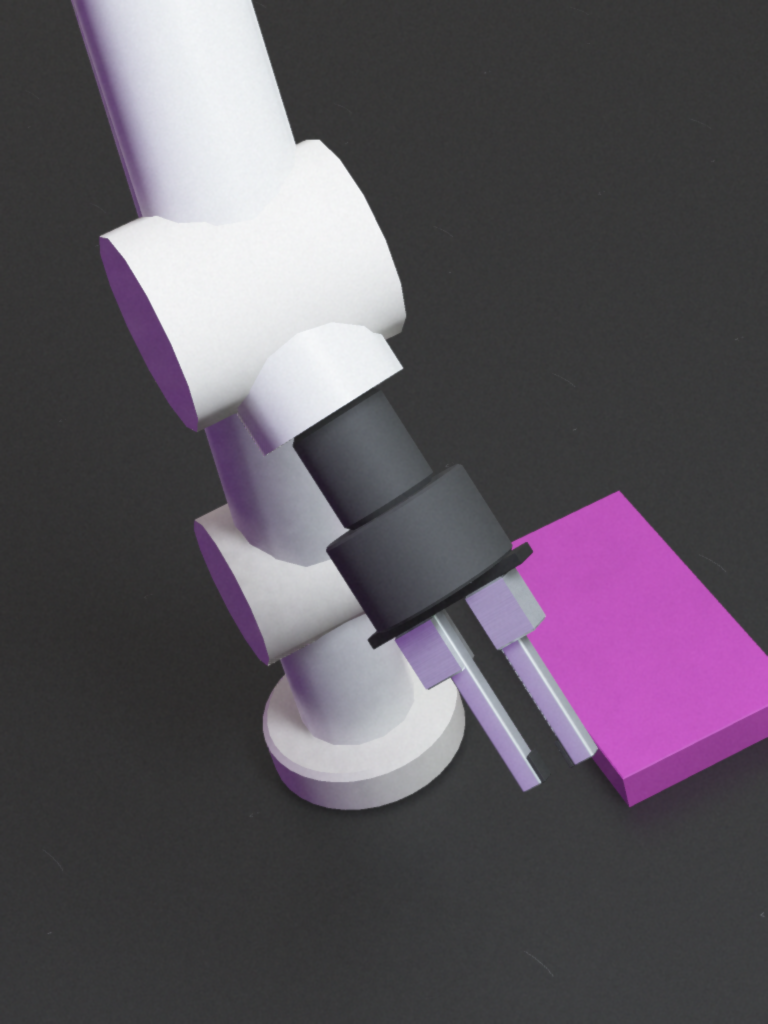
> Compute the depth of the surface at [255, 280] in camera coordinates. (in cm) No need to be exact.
The estimated depth of the surface at [255, 280] from the camera is 103 centimeters.
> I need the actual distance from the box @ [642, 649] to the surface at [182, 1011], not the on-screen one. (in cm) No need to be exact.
The direct distance between the box @ [642, 649] and the surface at [182, 1011] works out to 37 centimeters.
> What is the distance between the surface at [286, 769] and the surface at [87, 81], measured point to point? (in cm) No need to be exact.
A string stretched from the surface at [286, 769] to the surface at [87, 81] would measure 101 centimeters.
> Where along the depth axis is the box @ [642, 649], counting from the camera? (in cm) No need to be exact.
The box @ [642, 649] appears at a camera distance of 151 centimeters.
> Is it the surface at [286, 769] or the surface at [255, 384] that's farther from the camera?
Between the surface at [286, 769] and the surface at [255, 384], the greater distance from the camera belongs to the surface at [286, 769].
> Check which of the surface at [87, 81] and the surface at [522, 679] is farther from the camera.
Of the surface at [87, 81] and the surface at [522, 679], the one farther from the camera is the surface at [87, 81].
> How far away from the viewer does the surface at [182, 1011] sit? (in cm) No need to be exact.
The estimated depth of the surface at [182, 1011] from the camera is 141 centimeters.
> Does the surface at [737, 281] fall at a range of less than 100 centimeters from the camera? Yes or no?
no
